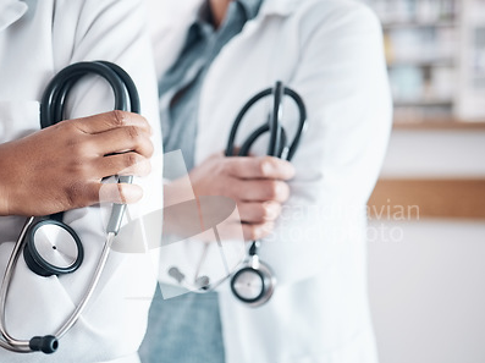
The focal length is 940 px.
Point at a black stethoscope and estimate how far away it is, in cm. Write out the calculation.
Position in the image: (53, 230)
Endpoints: (23, 350), (104, 61)
Size in the image = √((104 − 23)² + (350 − 61)²) = 300 px
Actual size ≈ 24.8 cm
Depth = focal length × actual size / size in the image = 940 × 24.8 / 300 = 77.7 cm
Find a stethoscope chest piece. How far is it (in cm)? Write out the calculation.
Position in the image: (53, 248)
Endpoints: (28, 237), (82, 260)
Size in the image = √((82 − 28)² + (260 − 237)²) = 59 px
Actual size ≈ 4.8 cm
Depth = focal length × actual size / size in the image = 940 × 4.8 / 59 = 76.5 cm
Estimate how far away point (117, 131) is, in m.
0.756
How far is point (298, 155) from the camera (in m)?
1.017
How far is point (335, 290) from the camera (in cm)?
112.7
